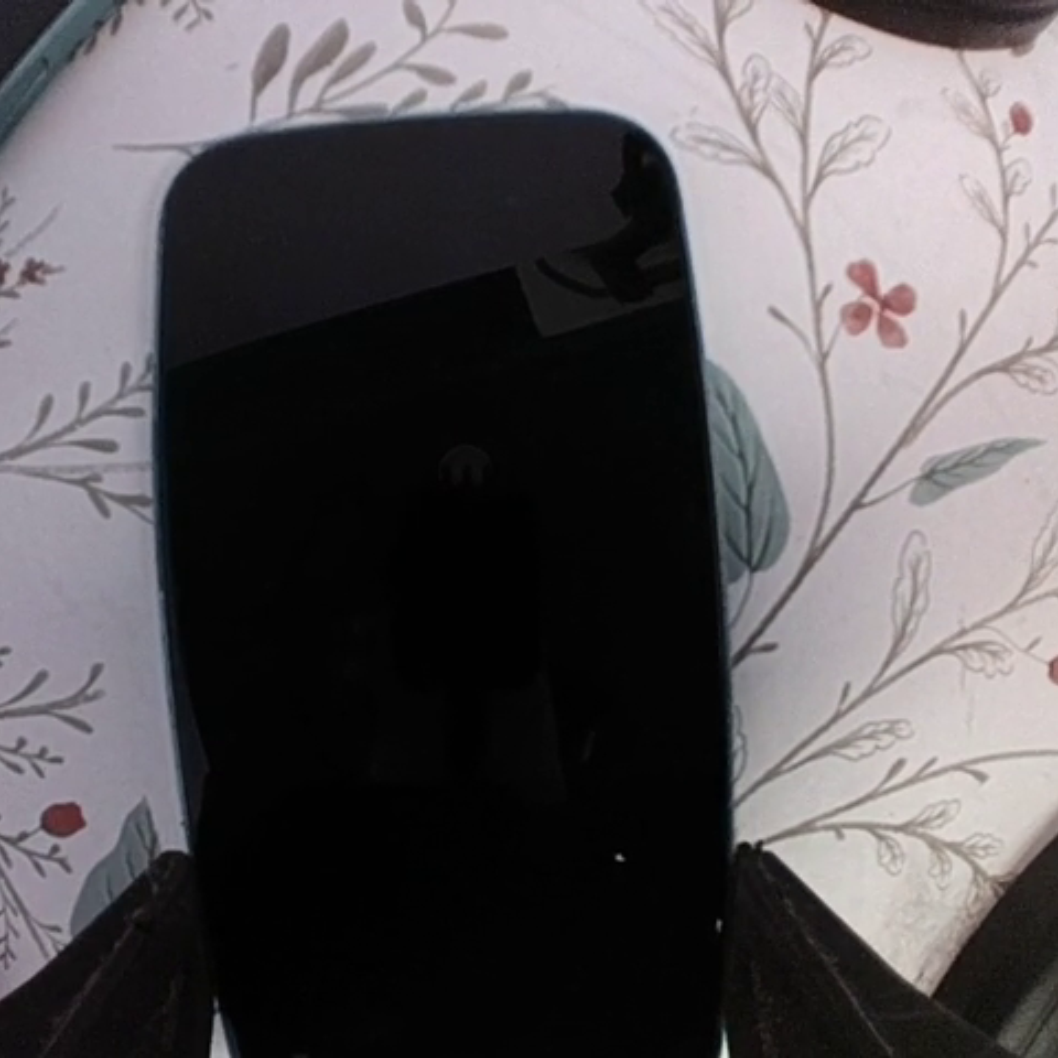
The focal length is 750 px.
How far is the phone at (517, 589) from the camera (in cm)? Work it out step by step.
Real size ~ 7.3 cm
Opposite edges: (167, 618), (717, 574)
Size in pixels = sqrt((717 - 167)**2 + (618 - 574)**2) = 552 px
Distance = focal length * real size / size in pixels = 750 * 7.3 / 552 = 9.9 cm
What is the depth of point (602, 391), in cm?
9.5
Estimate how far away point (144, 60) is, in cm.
10.0
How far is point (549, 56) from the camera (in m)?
0.099
